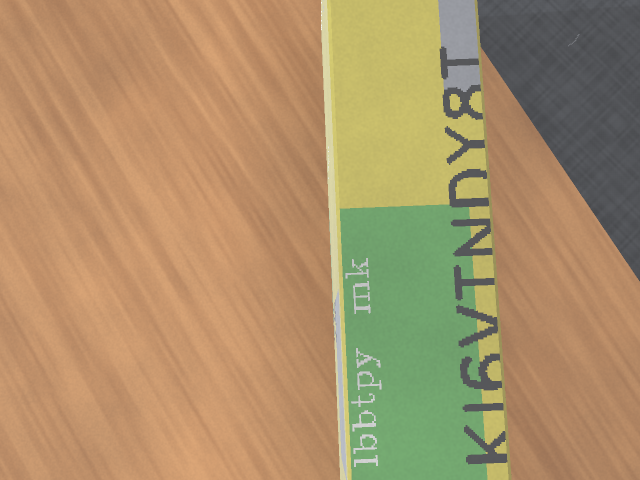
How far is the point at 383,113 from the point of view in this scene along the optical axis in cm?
18.3

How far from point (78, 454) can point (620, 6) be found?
23.7 cm

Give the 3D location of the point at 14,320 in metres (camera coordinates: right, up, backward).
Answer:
(-0.100, -0.026, -0.268)

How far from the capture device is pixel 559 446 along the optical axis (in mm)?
262

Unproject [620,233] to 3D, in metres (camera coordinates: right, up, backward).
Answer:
(0.101, 0.002, -0.273)

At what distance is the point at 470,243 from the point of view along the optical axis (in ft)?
0.586

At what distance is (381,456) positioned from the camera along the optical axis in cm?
17.2

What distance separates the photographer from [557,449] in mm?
262

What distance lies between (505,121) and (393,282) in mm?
121

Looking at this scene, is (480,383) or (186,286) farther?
(186,286)

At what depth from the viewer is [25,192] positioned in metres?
0.274

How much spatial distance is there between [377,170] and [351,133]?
1.0cm

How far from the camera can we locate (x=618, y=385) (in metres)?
0.264

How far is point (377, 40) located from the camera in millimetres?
185

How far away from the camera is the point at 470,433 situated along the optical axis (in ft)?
0.567

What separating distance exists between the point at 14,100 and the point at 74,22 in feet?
0.111

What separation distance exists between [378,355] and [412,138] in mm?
49

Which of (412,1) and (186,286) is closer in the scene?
(412,1)

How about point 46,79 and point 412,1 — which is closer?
point 412,1

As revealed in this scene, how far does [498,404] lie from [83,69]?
0.185 metres

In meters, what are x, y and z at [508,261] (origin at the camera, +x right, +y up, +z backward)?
(0.062, -0.007, -0.270)
